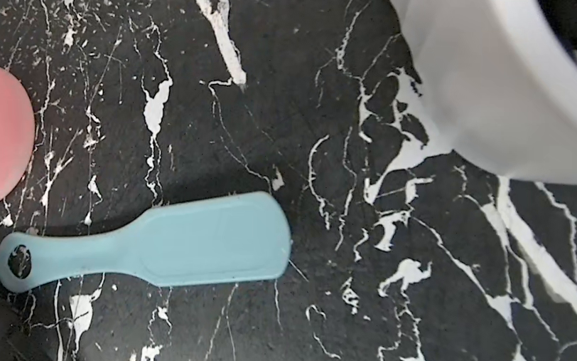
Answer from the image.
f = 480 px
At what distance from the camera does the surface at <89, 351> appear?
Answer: About 24.3 cm
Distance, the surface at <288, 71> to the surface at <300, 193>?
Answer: About 5.6 cm
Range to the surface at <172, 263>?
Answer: About 22.5 cm
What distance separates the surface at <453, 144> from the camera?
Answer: About 23.8 cm
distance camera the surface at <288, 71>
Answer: About 24.4 cm
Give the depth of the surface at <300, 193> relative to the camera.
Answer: About 24.1 cm
